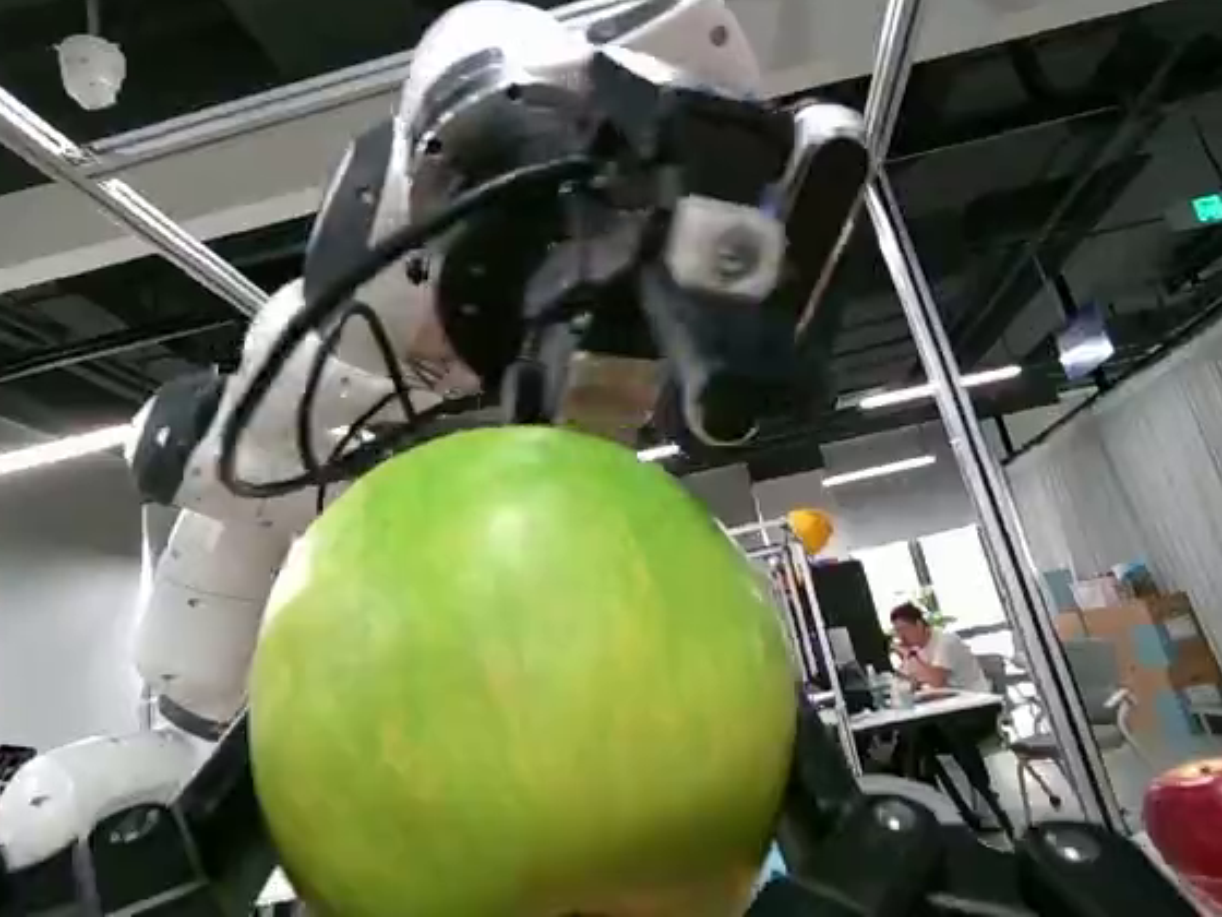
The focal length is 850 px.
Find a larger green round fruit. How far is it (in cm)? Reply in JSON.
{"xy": [524, 677], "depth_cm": 9.8}
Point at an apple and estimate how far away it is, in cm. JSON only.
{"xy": [1212, 813], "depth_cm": 44.3}
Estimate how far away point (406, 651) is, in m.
0.100
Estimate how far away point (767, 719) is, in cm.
10.9
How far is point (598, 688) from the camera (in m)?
0.099
